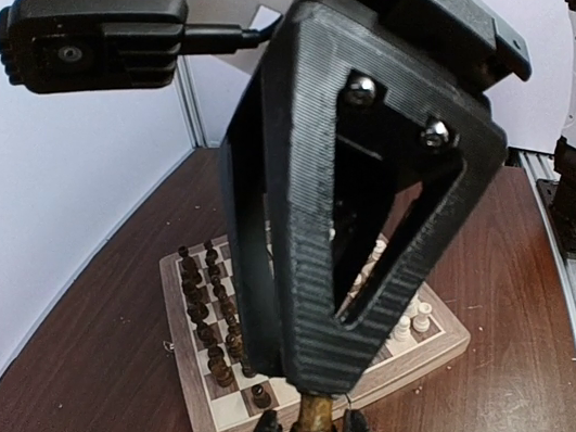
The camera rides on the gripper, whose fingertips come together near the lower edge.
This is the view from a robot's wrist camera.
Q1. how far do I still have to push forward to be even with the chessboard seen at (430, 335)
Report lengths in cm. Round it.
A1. Approximately 21 cm.

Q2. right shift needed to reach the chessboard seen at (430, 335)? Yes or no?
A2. Yes.

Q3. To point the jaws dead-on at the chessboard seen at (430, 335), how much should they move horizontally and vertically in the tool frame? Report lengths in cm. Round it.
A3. Right by 12 cm; down by 15 cm.

